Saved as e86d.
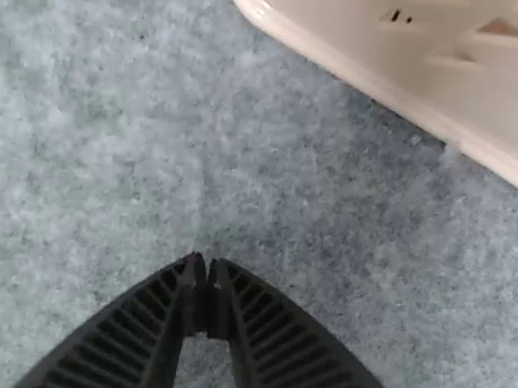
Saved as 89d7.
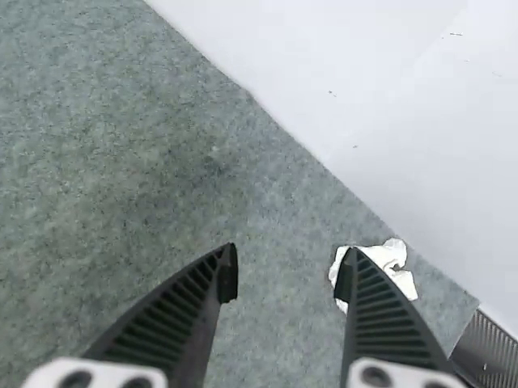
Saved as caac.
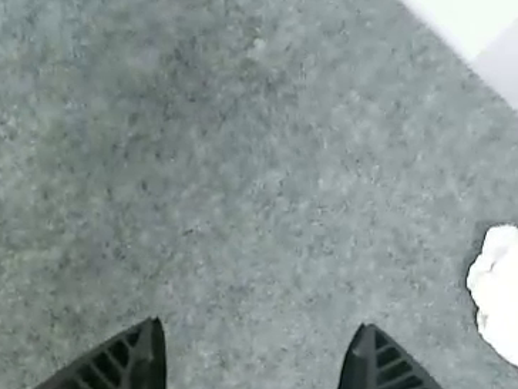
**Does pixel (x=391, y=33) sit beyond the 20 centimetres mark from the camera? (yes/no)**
Yes

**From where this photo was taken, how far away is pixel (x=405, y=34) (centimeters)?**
33.3

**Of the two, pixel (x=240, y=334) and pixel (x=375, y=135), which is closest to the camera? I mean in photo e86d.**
pixel (x=240, y=334)

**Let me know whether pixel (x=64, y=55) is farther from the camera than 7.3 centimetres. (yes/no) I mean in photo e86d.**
Yes

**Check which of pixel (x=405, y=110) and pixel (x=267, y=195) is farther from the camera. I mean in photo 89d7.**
pixel (x=267, y=195)

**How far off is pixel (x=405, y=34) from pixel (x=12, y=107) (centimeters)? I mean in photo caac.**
19.3

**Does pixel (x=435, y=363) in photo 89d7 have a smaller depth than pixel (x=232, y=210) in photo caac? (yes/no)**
Yes

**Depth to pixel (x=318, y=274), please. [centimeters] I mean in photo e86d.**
14.2

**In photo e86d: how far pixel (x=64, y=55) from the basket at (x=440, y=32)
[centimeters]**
9.3

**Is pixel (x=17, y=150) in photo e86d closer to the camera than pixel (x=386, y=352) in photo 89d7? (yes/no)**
No

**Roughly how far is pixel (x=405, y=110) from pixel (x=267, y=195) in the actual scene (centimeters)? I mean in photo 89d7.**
13.2

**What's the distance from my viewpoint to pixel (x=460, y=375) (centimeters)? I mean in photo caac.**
29.5

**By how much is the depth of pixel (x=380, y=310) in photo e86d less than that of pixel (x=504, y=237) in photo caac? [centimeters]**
16.4

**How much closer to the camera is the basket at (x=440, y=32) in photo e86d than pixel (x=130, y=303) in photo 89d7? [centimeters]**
14.4

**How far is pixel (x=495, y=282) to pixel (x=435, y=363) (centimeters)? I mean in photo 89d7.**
30.9

